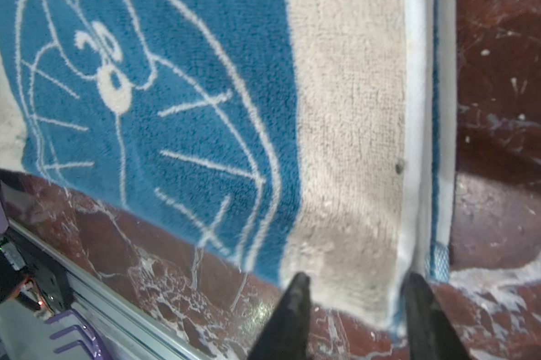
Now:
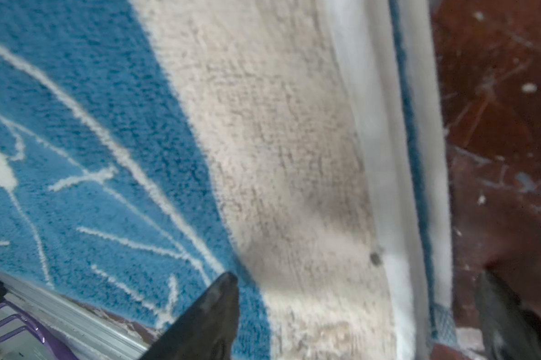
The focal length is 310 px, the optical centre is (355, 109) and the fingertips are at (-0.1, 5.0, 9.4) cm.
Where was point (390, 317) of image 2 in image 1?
[396, 234]
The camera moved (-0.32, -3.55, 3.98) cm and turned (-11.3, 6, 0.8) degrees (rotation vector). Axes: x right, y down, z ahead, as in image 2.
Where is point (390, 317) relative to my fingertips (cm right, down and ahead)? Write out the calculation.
Same point in image 1: (396, 234)
Lens distortion: small
Corrected for the turn = (396, 234) rotated by (11.3, -6, -0.8) degrees = (363, 166)
Disparity in y = 166 - 317 = -151 px
Pixels from centre = 166 - 109 = 57 px
Depth = (focal length * move down - pixels from centre * move ahead) / disparity = (310 * (-3.55) - 57 * 3.98) / (-151) = (-1100.5 - 226.86) / (-151) = -1327.36 / (-151) = 8.8 cm
Right of the camera: about 1.0 cm
Down from the camera: about 5.5 cm
From the fingertips = (right, down, depth) - fingertips = (1.0, 5.5, 8.8) - (-0.1, 5.0, 9.4) = (1.1, 0.5, -0.6) cm
Between the fingers? yes
